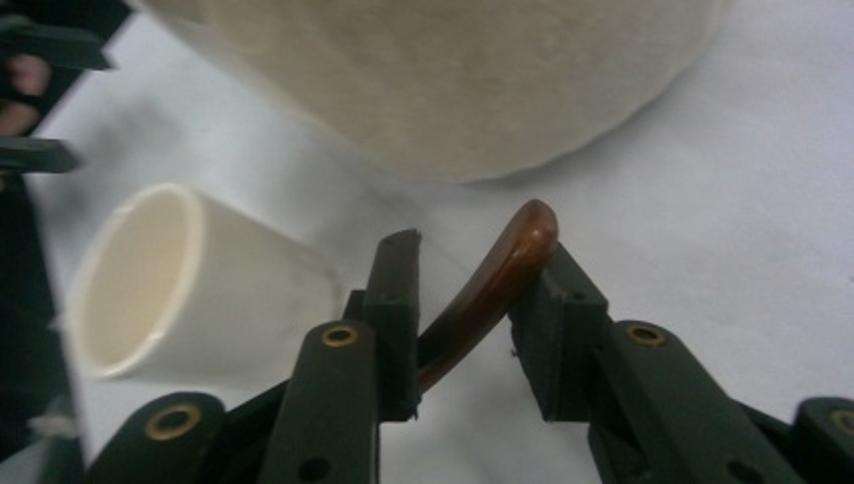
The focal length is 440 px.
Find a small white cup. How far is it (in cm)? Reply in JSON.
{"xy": [202, 295], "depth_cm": 12.1}
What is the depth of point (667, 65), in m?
0.115
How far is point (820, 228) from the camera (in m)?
0.112
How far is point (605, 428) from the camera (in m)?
0.072
